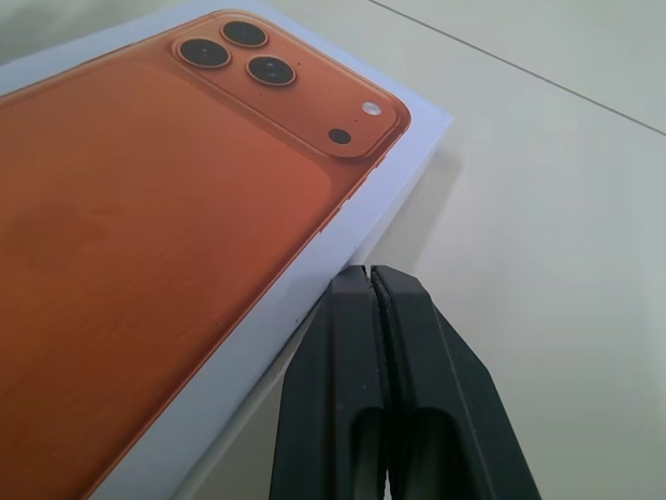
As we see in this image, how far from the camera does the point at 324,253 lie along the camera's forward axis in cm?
9.5

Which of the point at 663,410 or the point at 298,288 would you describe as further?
the point at 663,410

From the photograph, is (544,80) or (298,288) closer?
(298,288)

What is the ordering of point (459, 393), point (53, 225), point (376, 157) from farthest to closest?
point (376, 157), point (53, 225), point (459, 393)

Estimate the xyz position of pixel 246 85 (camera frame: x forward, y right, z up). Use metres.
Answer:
(0.125, -0.026, 0.049)

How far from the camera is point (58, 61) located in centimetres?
10.9

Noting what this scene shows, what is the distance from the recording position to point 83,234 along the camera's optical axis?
84 millimetres

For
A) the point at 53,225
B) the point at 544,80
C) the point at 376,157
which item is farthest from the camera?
the point at 544,80

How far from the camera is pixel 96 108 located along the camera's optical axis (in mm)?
103

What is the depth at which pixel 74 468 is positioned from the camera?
0.062 meters

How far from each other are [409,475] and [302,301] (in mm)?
38

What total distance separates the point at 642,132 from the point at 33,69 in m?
0.273

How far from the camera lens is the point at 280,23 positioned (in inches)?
5.92

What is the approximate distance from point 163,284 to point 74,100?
0.057 m

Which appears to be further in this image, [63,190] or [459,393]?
[63,190]

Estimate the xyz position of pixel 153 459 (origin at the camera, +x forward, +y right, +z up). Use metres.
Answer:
(0.064, -0.028, -0.032)

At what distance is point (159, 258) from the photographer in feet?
0.278

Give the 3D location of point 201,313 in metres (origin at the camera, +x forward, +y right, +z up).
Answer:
(0.080, -0.025, -0.012)

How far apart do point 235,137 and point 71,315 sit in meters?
0.059

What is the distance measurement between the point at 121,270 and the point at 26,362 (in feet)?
0.071

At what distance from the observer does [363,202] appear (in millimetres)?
108

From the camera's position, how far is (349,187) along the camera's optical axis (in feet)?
0.360

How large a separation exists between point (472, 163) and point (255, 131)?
0.113 metres
